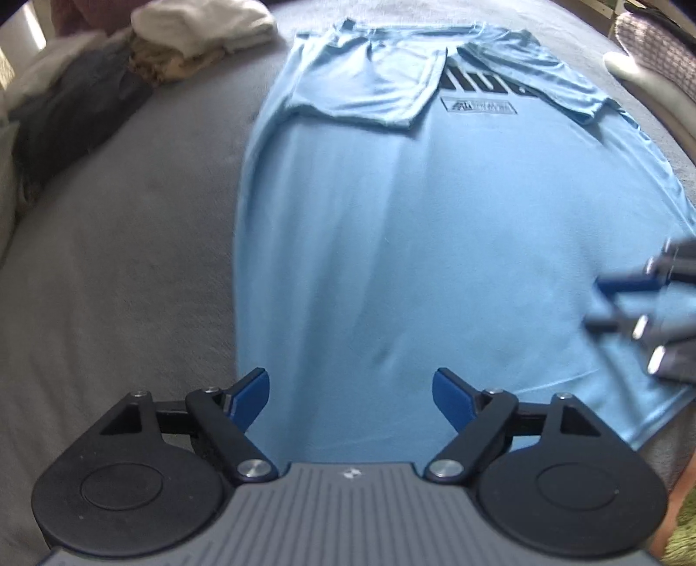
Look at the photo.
deeper of point (322,123) and point (514,288): Point (322,123)
point (629,304) range from camera: 0.178 m
estimated depth of point (178,160): 0.252 m
closer one (point (342,416), point (578,423)): Point (578,423)
